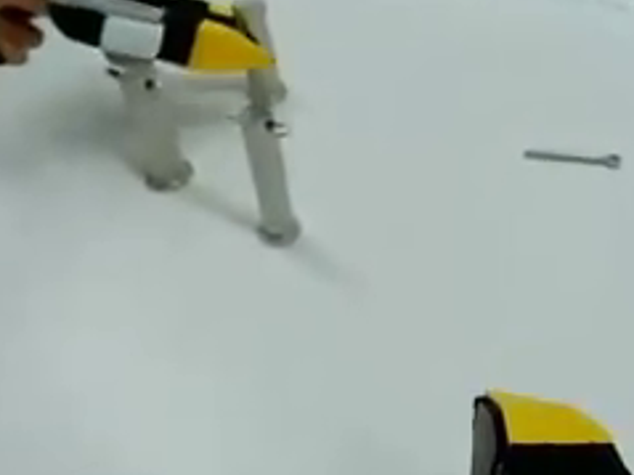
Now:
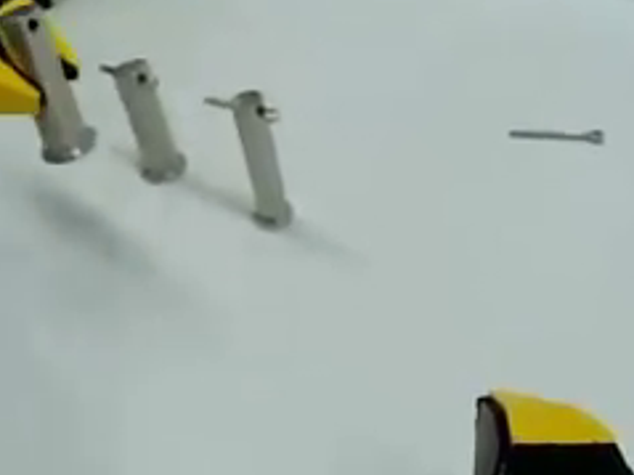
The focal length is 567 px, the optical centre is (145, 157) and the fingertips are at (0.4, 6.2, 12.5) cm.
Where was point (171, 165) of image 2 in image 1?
[176, 174]
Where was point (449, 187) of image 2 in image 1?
[459, 207]
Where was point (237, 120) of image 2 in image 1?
[244, 133]
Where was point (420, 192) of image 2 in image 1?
[430, 212]
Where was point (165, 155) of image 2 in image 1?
[171, 162]
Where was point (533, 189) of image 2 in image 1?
[543, 210]
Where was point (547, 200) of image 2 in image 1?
[558, 224]
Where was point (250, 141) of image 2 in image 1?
[258, 155]
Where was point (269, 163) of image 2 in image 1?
[276, 178]
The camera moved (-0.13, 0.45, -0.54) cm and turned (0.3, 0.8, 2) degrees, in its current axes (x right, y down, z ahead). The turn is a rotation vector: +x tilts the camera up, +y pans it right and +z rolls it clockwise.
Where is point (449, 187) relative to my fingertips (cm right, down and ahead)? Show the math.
Match in image 1: (459, 207)
Lens distortion: too large to triangulate
Depth by eye ~ 23.1 cm
Right of the camera ~ 13.8 cm
Down from the camera ~ 1.3 cm
From the fingertips = (right, down, depth) - fingertips = (13.8, 1.3, 23.1) - (0.4, 6.2, 12.5) = (13.4, -4.9, 10.6) cm
Is that point where the fingertips would close? no
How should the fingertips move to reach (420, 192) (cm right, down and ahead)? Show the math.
Match in image 1: (430, 212)
Lens distortion: too large to triangulate
Depth by eye ~ 23.6 cm
Right of the camera ~ 12.5 cm
Down from the camera ~ 1.6 cm
From the fingertips = (right, down, depth) - fingertips = (12.5, 1.6, 23.6) - (0.4, 6.2, 12.5) = (12.1, -4.6, 11.1) cm
Is that point where the fingertips would close? no
